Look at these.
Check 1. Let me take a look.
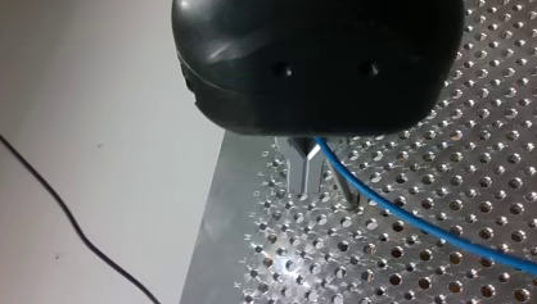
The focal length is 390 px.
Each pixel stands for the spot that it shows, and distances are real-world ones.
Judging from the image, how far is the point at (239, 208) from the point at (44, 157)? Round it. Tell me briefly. That's roughly 140 cm.
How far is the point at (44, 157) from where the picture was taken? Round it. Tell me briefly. Estimated at 149 cm.
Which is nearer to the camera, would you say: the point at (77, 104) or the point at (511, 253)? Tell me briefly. That's the point at (511, 253).
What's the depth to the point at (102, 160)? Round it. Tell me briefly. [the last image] Somewhere near 138 cm.
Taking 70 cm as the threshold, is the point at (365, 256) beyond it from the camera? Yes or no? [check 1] No.
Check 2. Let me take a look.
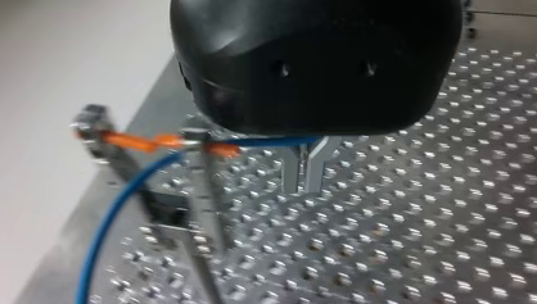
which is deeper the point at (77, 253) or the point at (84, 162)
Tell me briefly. The point at (84, 162) is the farther one.
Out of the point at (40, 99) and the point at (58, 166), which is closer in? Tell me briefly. The point at (58, 166), it seems.
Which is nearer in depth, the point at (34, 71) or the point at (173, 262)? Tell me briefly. It's the point at (173, 262).
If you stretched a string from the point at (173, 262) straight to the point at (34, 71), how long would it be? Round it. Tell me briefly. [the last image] My estimate is 28 cm.
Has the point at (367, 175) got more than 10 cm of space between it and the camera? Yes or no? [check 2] Yes.
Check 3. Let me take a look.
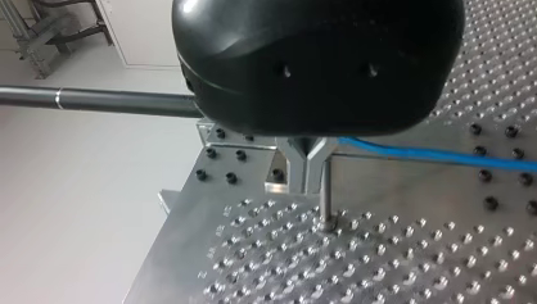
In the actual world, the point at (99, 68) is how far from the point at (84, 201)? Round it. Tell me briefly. About 90 cm apart.
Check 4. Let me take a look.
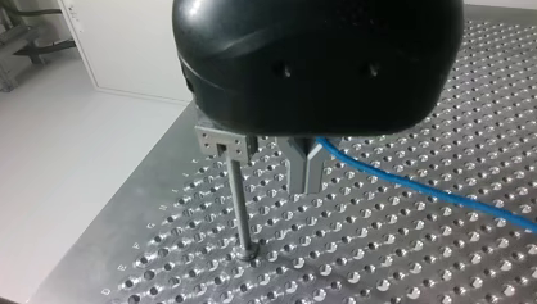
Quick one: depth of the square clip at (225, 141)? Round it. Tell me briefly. Roughly 21 cm from the viewpoint.
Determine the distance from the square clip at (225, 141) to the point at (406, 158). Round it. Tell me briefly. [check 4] Around 21 cm.
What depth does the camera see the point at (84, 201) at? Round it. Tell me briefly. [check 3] Maybe 135 cm.
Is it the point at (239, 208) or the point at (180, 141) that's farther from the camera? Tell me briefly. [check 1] It's the point at (180, 141).
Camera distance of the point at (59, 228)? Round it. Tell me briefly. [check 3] Maybe 129 cm.
